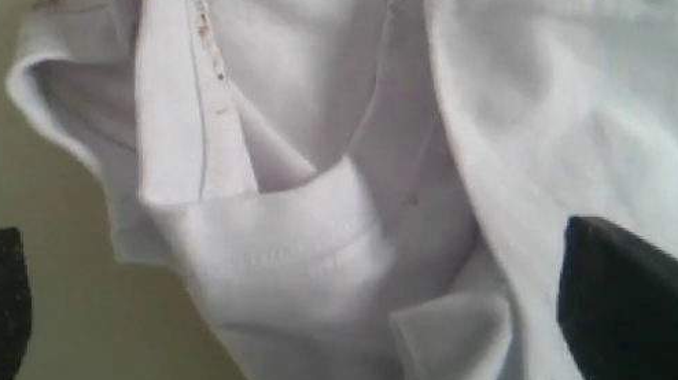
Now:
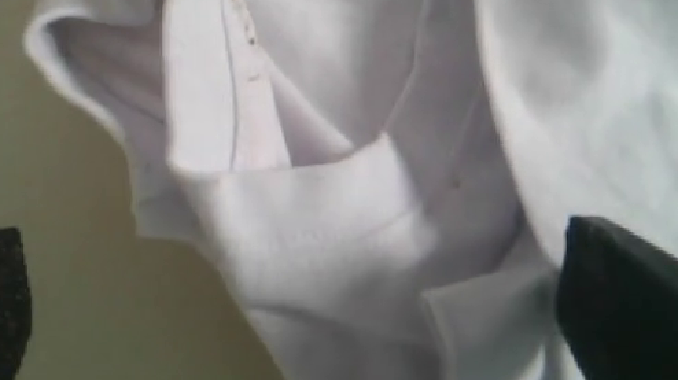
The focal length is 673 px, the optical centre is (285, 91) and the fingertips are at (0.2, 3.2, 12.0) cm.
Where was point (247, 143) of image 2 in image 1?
[215, 173]
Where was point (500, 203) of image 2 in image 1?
[455, 219]
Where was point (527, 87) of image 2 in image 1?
[479, 112]
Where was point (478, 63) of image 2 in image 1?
[433, 91]
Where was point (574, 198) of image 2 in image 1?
[524, 213]
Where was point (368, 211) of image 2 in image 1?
[330, 231]
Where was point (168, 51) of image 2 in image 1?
[140, 91]
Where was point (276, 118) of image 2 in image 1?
[243, 147]
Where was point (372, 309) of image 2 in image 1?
[335, 323]
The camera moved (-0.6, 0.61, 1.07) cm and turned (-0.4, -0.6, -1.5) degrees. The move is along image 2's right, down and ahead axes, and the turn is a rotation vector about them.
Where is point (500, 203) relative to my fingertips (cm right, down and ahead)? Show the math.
Same point in image 1: (455, 219)
Lens distortion: small
Corrected for the turn = (455, 219) rotated by (0.4, 0.6, 1.5) degrees = (459, 219)
Parallax in x = 459 - 500 = -41 px
Pixels from centre = 459 - 285 = 174 px
Depth = (focal length · move right - pixels from centre · move ahead) / parallax = (673 · (-0.6) - 174 · 1.07) / (-41) = (-403.8 - 186.18) / (-41) = -589.98 / (-41) = 14.4 cm
Right of the camera = (x - centre x) · depth / focal length = (500 - 285) · 14.4 / 673 = 4.6 cm
Down from the camera = (y - centre y) · depth / focal length = (203 - 91) · 14.4 / 673 = 2.4 cm
Offset = (right, down, depth) - fingertips = (4.6, 2.4, 14.4) - (0.2, 3.2, 12.0) = (4.4, -0.8, 2.4) cm
Between the fingers? no
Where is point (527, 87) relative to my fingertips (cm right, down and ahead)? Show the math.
Same point in image 1: (479, 112)
Lens distortion: small
Corrected for the turn = (479, 112) rotated by (0.4, 0.6, 1.5) degrees = (486, 113)
Parallax in x = 486 - 527 = -41 px
Pixels from centre = 486 - 285 = 201 px
Depth = (focal length · move right - pixels from centre · move ahead) / parallax = (673 · (-0.6) - 201 · 1.07) / (-41) = (-403.8 - 215.07) / (-41) = -618.87 / (-41) = 15.1 cm
Right of the camera = (x - centre x) · depth / focal length = (527 - 285) · 15.1 / 673 = 5.4 cm
Down from the camera = (y - centre y) · depth / focal length = (87 - 91) · 15.1 / 673 = -0.1 cm
Offset = (right, down, depth) - fingertips = (5.4, -0.1, 15.1) - (0.2, 3.2, 12.0) = (5.2, -3.3, 3.1) cm
Between the fingers? no
